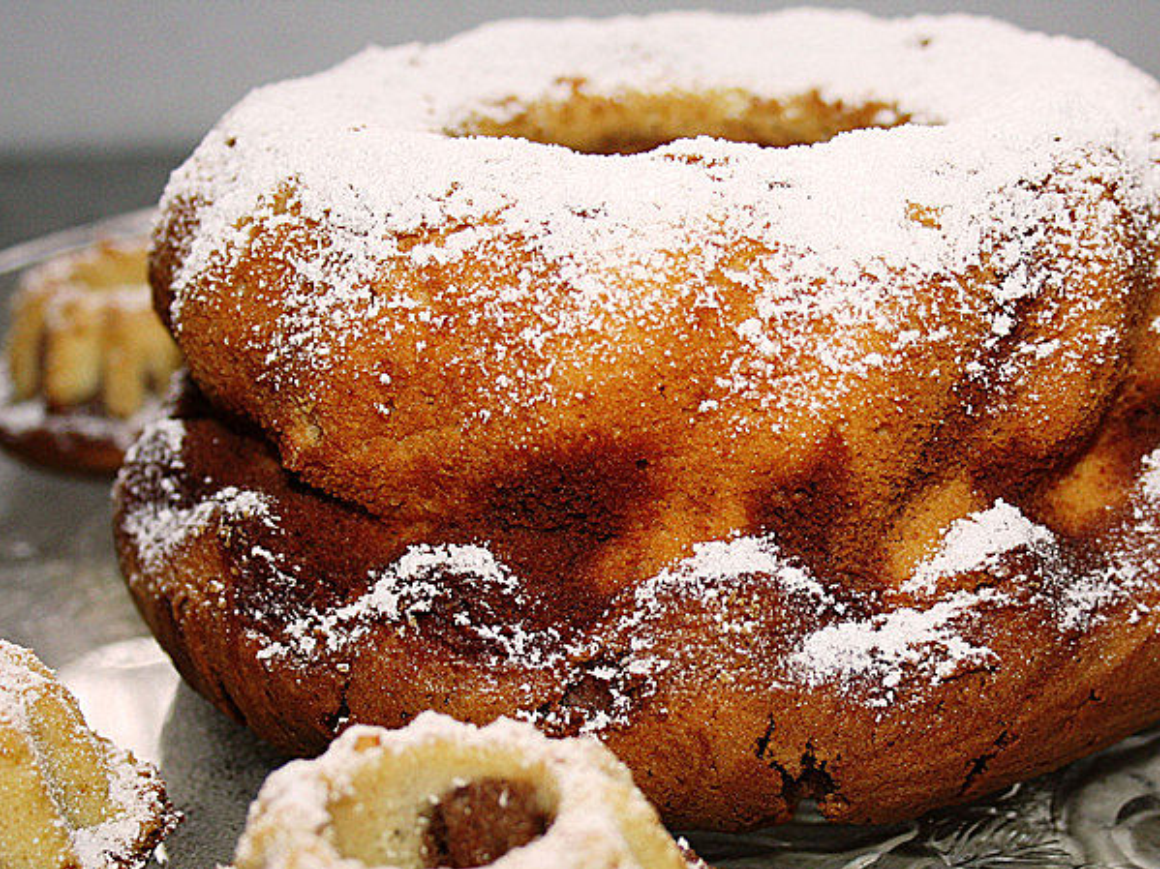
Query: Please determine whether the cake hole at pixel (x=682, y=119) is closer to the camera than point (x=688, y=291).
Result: No
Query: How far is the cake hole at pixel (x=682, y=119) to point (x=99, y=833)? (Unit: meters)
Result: Approx. 0.172 metres
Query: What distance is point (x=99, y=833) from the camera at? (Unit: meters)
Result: Approx. 0.467 metres
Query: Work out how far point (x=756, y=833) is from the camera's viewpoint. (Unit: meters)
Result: Approx. 0.483 metres
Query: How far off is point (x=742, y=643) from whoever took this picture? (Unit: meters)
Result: Approx. 0.457 metres
